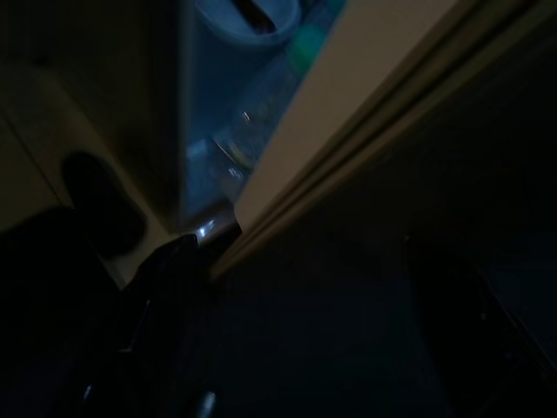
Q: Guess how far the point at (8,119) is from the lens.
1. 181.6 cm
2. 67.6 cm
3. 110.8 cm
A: 2
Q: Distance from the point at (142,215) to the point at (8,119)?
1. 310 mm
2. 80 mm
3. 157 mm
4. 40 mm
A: 1
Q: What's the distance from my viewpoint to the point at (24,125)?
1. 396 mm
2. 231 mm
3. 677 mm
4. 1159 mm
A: 3
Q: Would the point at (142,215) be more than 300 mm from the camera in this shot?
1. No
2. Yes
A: 2
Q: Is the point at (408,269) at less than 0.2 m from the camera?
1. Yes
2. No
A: 1
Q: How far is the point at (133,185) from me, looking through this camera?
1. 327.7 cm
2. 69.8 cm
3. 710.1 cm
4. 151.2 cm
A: 2
